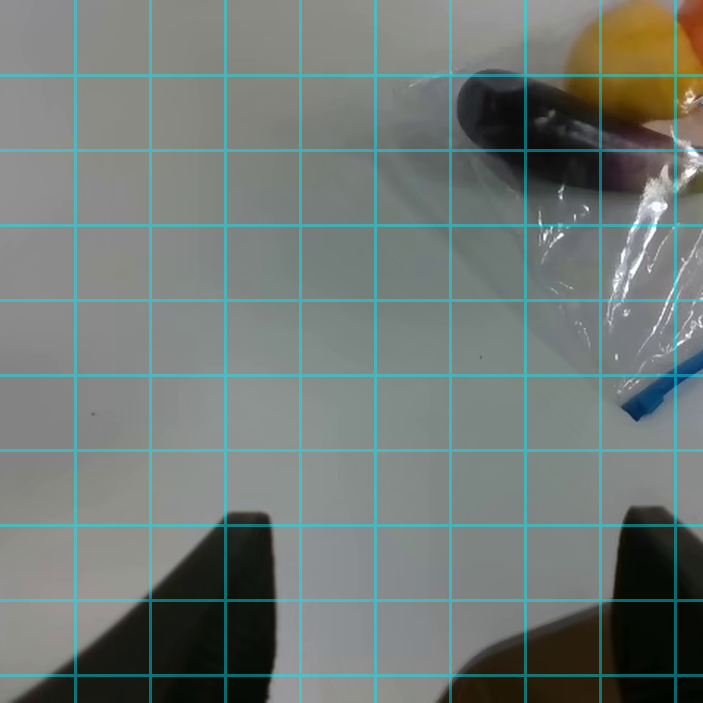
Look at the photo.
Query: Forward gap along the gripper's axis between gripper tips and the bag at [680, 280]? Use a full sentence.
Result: The bag at [680, 280] lies ahead of the gripper tips, along the gripper axis, by 0.366 m.
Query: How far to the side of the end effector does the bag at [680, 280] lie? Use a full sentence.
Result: The horizontal offset in the image from the tool tip to the bag at [680, 280] is 0.140 m to the right.
